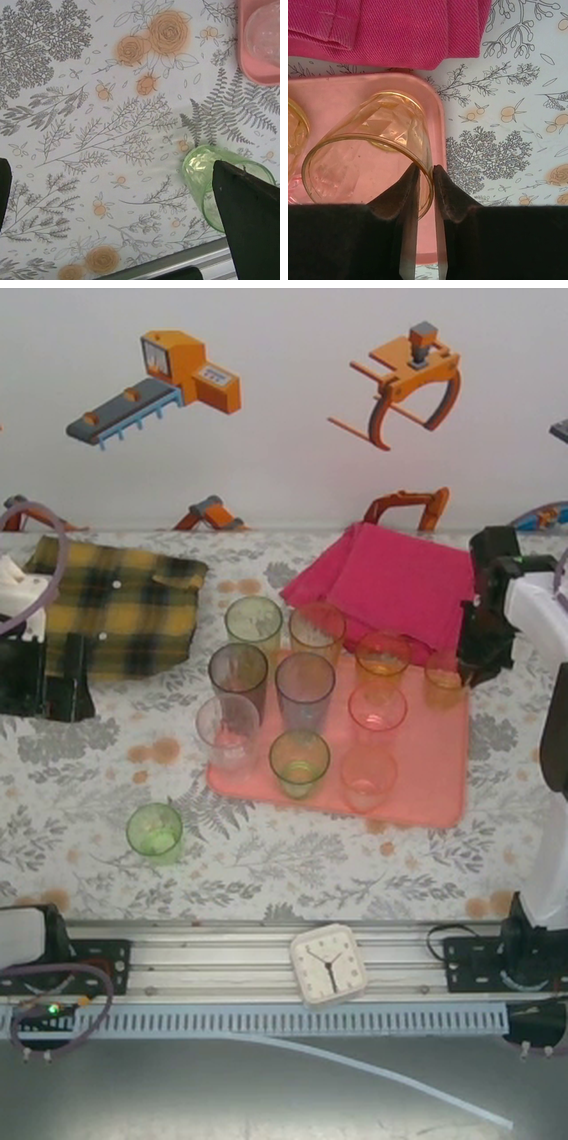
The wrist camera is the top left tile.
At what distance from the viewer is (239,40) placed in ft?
1.11

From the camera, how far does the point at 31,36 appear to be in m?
0.30

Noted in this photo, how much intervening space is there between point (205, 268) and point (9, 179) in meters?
0.35

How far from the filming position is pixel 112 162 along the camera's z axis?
1.176ft

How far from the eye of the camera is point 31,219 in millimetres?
357

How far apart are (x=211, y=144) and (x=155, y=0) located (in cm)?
16.8

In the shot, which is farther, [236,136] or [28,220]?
[236,136]

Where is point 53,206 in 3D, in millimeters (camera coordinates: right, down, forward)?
(-96, 73, 358)

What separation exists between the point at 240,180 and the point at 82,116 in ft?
0.78

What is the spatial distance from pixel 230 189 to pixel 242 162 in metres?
0.18

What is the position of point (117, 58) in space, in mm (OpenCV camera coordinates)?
(-23, -82, 327)

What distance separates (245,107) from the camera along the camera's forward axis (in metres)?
0.38

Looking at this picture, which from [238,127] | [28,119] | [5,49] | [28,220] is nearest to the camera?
[5,49]

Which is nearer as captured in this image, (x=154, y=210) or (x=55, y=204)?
(x=55, y=204)

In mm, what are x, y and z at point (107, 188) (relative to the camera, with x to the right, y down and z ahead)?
(-37, 53, 366)

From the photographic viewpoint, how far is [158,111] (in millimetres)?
353

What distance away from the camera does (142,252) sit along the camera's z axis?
40.1 centimetres

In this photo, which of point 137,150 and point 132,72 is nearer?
point 132,72

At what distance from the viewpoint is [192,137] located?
0.37 metres

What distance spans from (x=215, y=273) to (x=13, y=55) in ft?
1.18

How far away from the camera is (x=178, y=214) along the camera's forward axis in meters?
0.40

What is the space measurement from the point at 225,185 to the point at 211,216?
187mm

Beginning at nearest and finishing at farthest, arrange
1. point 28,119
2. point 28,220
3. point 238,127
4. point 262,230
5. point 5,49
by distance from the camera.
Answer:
point 262,230, point 5,49, point 28,119, point 28,220, point 238,127
